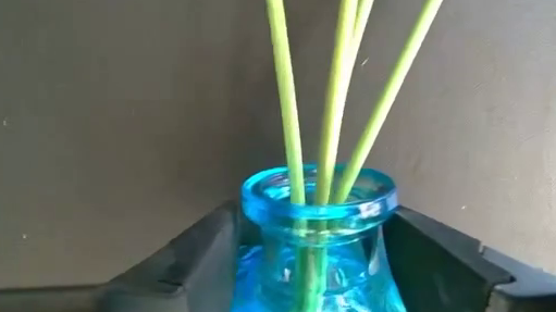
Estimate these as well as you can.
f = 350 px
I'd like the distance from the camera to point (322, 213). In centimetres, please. 9.0 centimetres.
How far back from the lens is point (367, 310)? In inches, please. 3.7 inches.
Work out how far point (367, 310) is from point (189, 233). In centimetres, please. 5.1 centimetres.
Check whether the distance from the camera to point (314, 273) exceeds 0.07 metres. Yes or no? Yes.
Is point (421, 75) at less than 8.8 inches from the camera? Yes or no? Yes.
